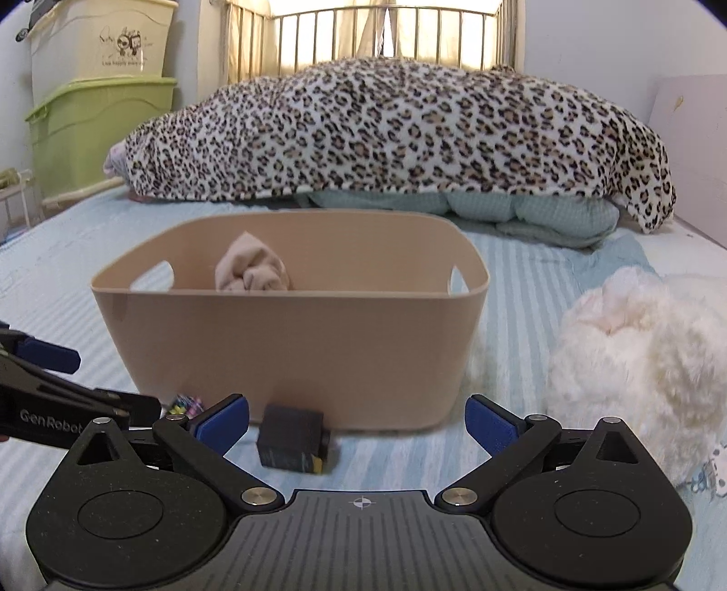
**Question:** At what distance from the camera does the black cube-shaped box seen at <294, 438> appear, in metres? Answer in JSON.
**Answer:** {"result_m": 0.200}

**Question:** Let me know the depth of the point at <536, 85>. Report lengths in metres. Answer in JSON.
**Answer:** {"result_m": 0.487}

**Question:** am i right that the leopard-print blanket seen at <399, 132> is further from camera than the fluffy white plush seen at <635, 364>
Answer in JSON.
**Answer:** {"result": true}

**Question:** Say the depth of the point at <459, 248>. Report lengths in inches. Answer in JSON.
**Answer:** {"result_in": 11.1}

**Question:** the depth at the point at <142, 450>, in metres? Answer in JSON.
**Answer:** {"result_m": 0.073}

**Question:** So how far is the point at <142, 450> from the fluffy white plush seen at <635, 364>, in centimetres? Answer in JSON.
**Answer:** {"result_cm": 26.8}

